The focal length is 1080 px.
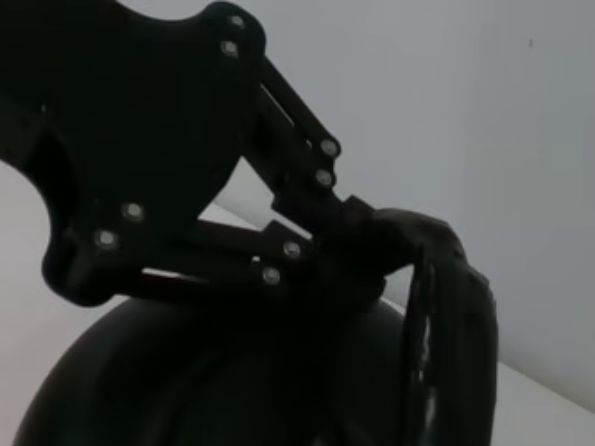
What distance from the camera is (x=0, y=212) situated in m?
0.689

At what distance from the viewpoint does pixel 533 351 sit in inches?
19.45

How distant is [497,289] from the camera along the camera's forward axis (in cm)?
50.4

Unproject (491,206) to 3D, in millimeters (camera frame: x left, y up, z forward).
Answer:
(-89, 7, 491)

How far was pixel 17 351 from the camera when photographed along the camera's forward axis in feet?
1.733

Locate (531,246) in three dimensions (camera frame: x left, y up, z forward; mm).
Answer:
(-104, -11, 478)

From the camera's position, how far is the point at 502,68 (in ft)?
1.516

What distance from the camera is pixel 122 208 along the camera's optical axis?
21.1cm

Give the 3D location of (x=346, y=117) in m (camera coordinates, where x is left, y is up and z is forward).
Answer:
(-0.025, 0.055, 0.557)

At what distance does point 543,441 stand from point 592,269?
0.074 metres

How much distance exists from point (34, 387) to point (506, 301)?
215mm

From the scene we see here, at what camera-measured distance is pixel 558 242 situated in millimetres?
465

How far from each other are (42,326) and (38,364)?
0.038m

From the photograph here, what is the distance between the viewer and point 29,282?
1.954 feet

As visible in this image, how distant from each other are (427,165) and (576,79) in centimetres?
10.5

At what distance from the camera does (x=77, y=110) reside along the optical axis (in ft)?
0.688

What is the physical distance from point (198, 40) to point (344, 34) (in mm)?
325
